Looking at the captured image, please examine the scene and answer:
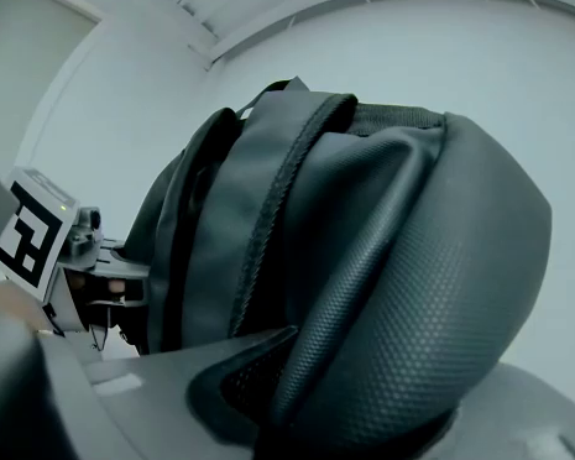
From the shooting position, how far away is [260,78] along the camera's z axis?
3.350 ft

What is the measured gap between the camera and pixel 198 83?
1342 millimetres

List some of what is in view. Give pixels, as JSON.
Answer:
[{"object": "backpack", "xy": [403, 281]}]

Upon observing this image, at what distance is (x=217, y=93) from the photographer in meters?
1.238

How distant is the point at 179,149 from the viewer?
1.215 m

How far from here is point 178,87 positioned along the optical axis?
129.1 cm

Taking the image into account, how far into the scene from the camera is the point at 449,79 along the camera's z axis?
425 millimetres

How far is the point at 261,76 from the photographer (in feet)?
3.371
